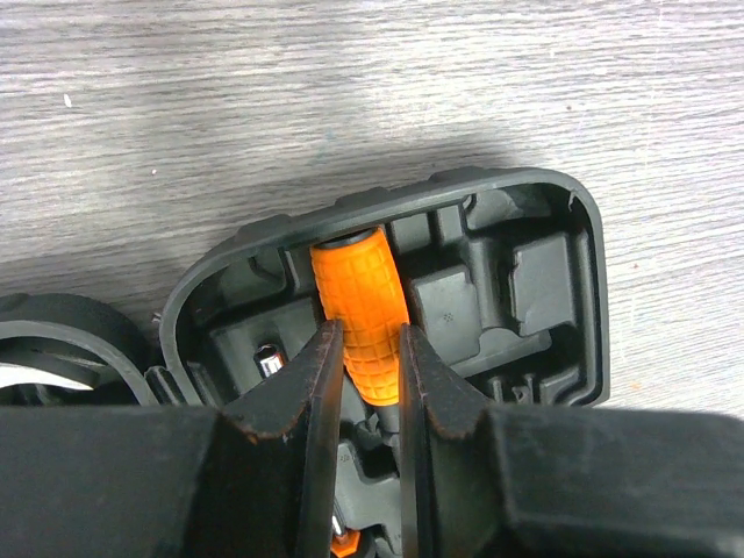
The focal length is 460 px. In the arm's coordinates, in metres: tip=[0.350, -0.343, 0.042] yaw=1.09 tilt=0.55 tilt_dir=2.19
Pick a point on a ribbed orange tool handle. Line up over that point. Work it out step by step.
Ribbed orange tool handle: pixel (357, 279)
Where the gripper would land: (365, 332)
Offset right in the image ≈ -0.003 m
Offset up in the image ≈ 0.020 m
Image right, in the arm's axes = (cos(yaw), sin(yaw)) = (cos(1.09), sin(1.09)) = (0.462, 0.887)
Image up, in the arm's axes = (-sin(yaw), cos(yaw)) = (-0.887, 0.462)
Move = offset right × image right + offset up × image up = -0.003 × (0.462, 0.887) + 0.020 × (-0.887, 0.462) = (-0.019, 0.007) m
Target = tip + move = (0.350, -0.343) + (-0.019, 0.007) = (0.331, -0.336) m
Distance to move = √((-0.019)² + 0.007²) = 0.02025 m
Lined up already (within 0.02 m)? 0.02025 ≥ 0.02, so no
